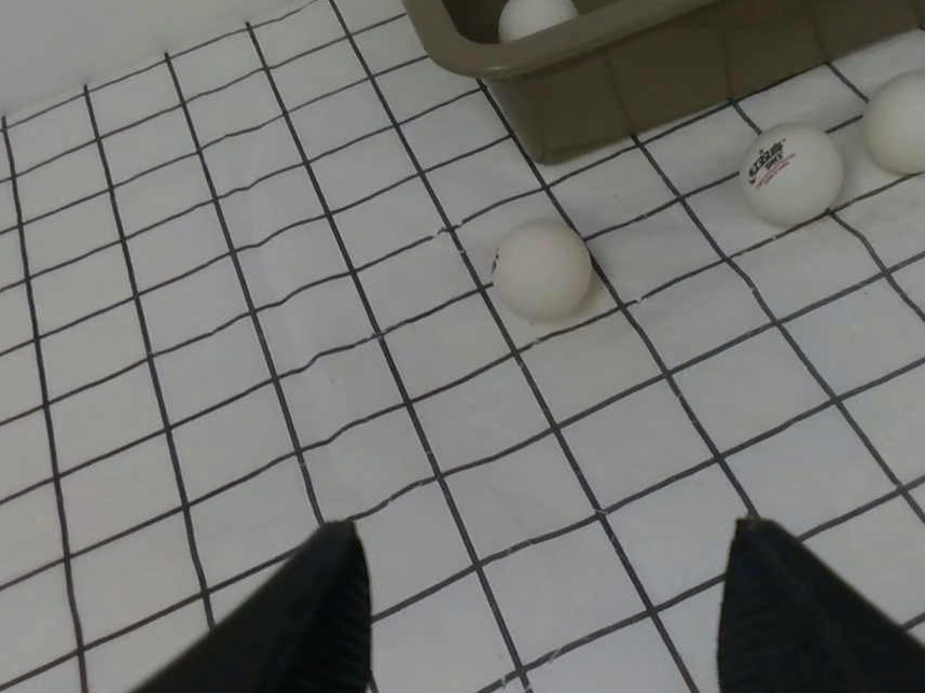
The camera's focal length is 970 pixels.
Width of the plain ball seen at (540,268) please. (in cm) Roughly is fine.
4 centimeters or so.
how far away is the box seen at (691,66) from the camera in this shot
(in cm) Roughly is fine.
41 centimeters, roughly.
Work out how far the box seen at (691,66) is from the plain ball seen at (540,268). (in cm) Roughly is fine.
Straight line: 12 centimeters.
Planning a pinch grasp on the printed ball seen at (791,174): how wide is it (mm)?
39 millimeters or so.
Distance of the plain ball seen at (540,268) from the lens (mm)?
Estimated at 376 millimeters.
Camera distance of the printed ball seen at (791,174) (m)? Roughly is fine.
It's roughly 0.38 meters from the lens.
